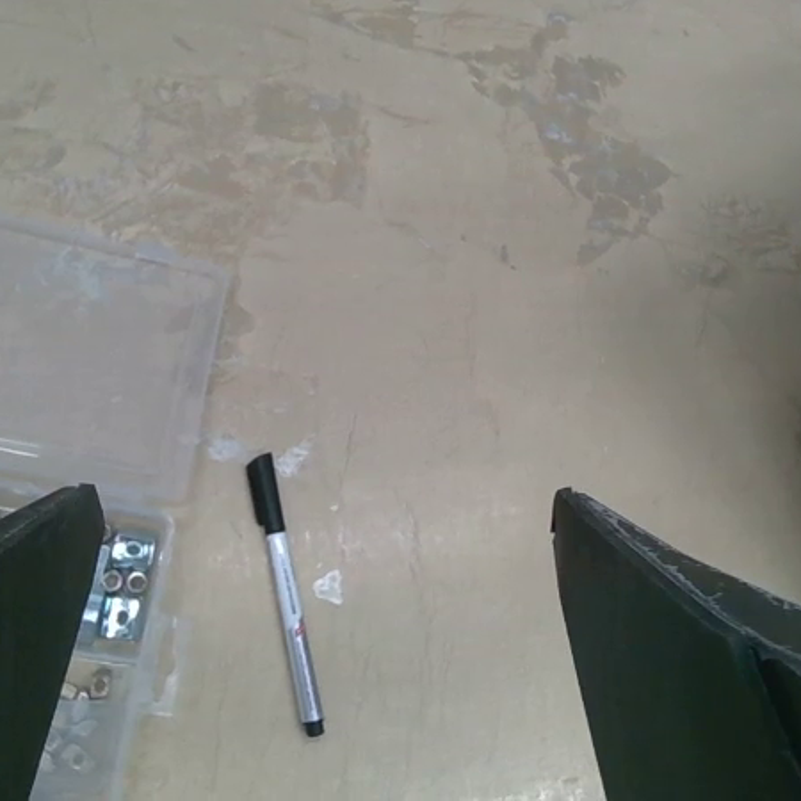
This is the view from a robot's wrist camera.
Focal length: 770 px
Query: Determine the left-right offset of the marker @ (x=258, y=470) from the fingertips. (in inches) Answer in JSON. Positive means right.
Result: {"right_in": -1.8}
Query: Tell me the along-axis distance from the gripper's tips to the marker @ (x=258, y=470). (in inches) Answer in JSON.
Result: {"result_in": 5.9}
